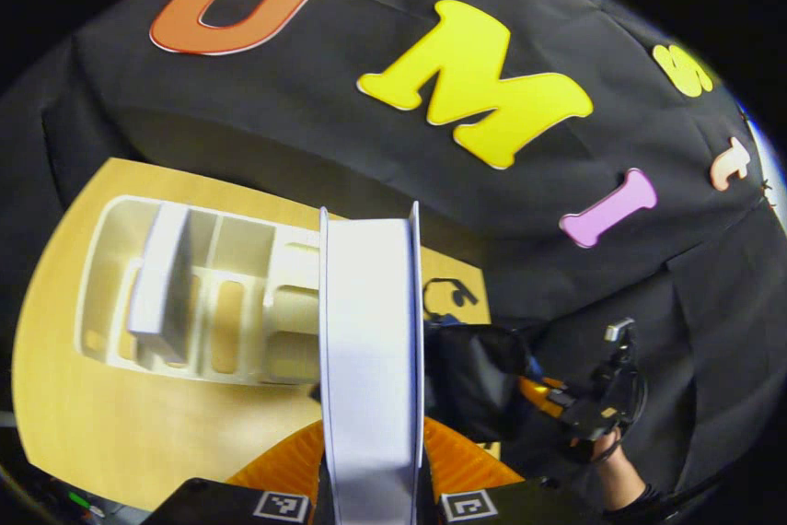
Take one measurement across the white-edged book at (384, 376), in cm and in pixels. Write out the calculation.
Real span ≈ 3.7 cm
Opposite edges: (320, 378), (422, 376)
Span in the image = √((422 - 320)² + (378 - 376)²) = 102 px
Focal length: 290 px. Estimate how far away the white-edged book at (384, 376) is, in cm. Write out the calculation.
Distance = focal length · real span / span in the image = 290 · 3.7 / 102 = 10.5 cm
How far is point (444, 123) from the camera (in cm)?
40.2
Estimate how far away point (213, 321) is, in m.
0.457
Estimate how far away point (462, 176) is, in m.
0.523
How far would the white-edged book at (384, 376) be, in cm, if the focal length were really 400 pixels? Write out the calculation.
Distance = focal length · real span / span in the image = 400 · 3.7 / 102 = 14.5 cm
